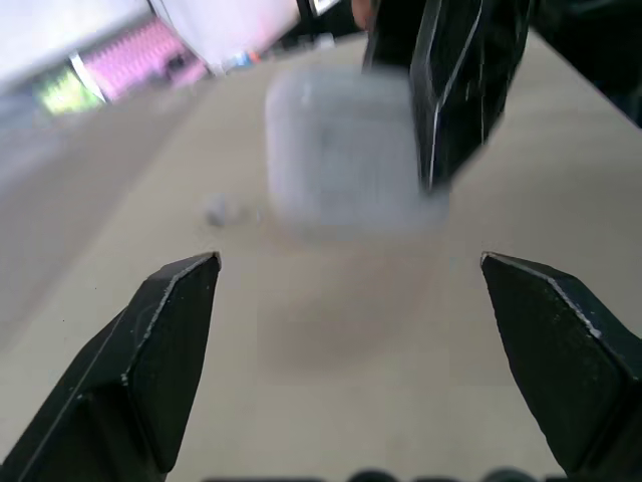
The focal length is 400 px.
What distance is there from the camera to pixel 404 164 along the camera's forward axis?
0.105 meters

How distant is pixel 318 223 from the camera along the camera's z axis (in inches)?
4.03

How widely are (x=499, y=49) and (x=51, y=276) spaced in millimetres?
307

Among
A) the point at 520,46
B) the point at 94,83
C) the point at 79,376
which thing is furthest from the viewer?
the point at 94,83

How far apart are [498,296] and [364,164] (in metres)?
0.047

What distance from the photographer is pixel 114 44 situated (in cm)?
95.1

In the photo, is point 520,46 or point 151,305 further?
point 520,46

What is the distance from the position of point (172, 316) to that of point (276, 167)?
5.0 centimetres

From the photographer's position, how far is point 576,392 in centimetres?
6.7

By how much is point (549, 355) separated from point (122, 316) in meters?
0.078

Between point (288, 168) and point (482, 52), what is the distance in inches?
2.19

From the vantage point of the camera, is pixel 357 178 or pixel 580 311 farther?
pixel 357 178

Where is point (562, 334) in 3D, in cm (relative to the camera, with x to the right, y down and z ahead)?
(4.3, 1.7, 7.0)

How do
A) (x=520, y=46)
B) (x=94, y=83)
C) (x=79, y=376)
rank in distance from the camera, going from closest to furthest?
(x=79, y=376), (x=520, y=46), (x=94, y=83)

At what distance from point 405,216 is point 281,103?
0.142 ft

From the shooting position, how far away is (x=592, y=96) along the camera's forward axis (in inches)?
11.16

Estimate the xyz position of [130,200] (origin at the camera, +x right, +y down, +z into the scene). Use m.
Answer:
(-0.164, -0.035, 0.340)

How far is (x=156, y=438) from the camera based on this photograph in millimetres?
63

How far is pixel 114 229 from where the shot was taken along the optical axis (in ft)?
1.009

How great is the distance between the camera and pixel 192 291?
8.1cm

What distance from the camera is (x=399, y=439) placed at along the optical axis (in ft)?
0.432

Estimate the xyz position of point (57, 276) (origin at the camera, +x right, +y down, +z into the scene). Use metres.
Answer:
(-0.186, 0.025, 0.277)
